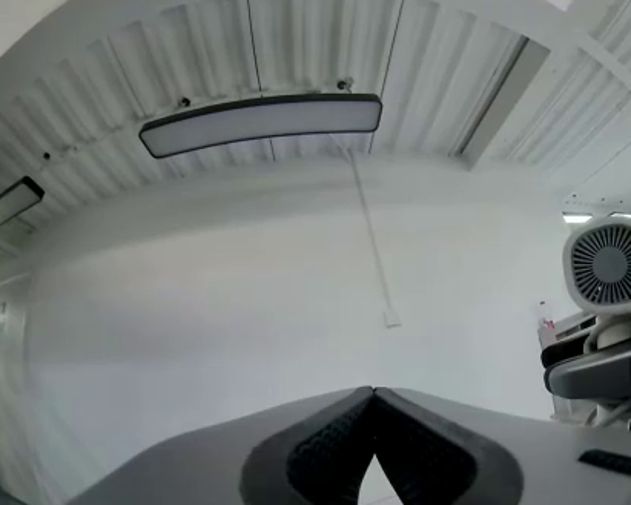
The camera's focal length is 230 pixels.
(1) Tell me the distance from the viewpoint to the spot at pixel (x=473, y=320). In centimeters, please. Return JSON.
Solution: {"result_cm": 99.4}
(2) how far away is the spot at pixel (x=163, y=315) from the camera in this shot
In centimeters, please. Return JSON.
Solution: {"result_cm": 119.2}
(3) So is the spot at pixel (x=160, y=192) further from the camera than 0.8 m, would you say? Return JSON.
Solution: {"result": true}
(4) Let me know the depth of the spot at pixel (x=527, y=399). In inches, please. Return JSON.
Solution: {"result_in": 29.7}
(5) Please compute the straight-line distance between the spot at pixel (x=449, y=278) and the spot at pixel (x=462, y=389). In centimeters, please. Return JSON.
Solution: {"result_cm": 59.0}
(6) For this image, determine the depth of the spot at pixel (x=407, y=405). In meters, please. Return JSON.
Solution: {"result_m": 0.074}
